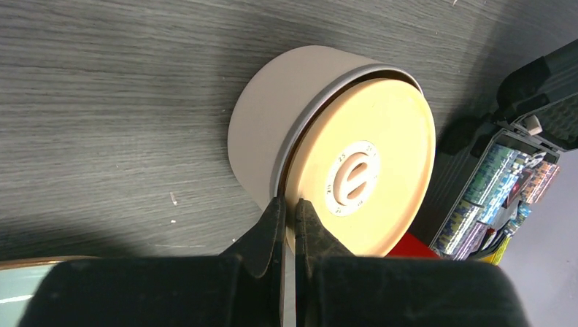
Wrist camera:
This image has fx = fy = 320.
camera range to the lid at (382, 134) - 16.4 centimetres
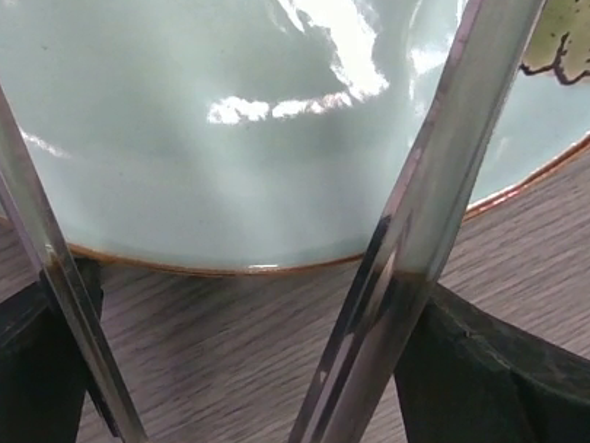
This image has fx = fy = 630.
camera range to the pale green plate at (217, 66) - 12.3 centimetres
